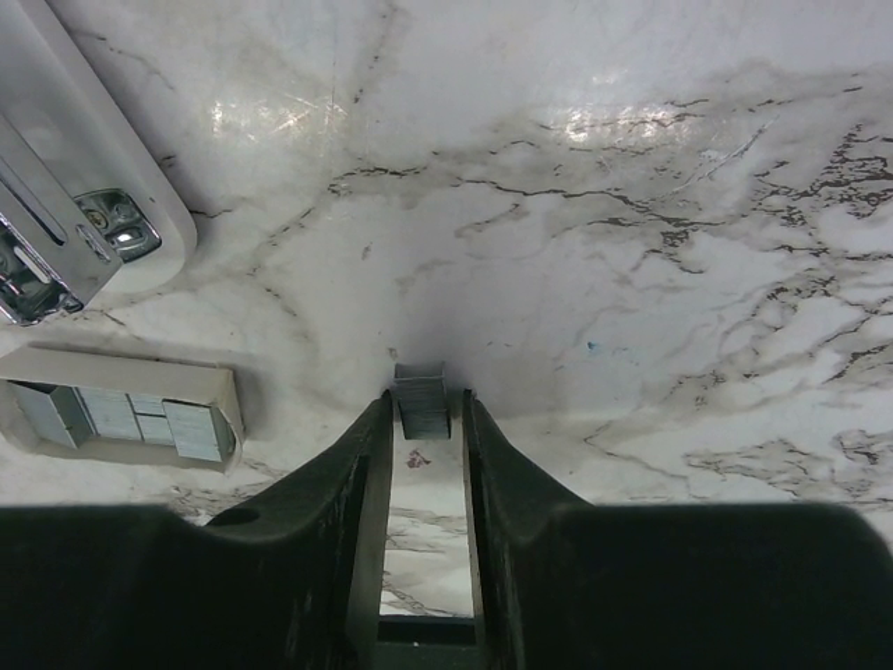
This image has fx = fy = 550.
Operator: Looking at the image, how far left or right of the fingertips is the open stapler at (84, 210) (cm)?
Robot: Left by 5.9 cm.
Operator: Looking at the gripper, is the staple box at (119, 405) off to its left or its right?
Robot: Left.
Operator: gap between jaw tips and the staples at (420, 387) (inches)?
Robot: Roughly 0.4 in.
